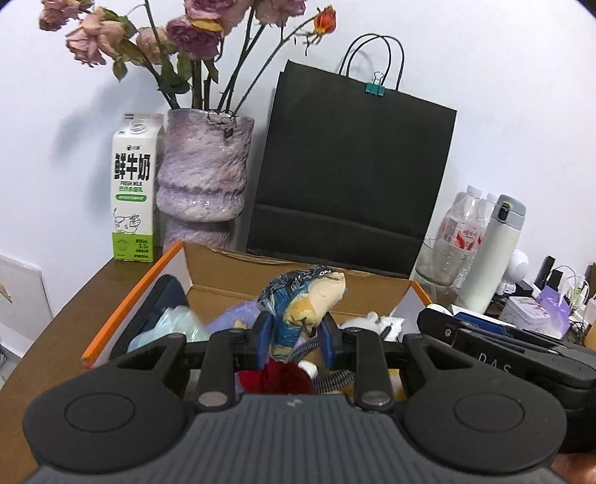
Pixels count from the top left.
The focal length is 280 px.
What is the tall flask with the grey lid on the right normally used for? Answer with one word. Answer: Drinking
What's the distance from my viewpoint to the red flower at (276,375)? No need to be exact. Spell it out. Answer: eighteen centimetres
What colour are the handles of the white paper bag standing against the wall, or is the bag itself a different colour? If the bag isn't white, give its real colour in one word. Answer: Black
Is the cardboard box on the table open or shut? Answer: Open at the top
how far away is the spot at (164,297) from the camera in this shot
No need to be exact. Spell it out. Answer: twenty-four centimetres
